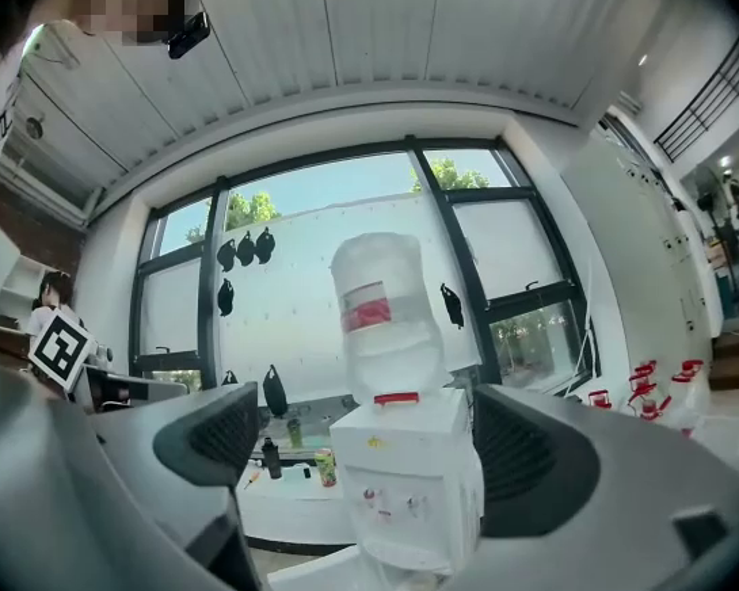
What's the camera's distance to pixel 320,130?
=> Approx. 1.38 m
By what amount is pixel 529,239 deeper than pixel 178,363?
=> Approx. 0.24 m
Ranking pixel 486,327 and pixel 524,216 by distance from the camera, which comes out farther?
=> Pixel 524,216
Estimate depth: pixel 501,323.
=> Approx. 1.26 m
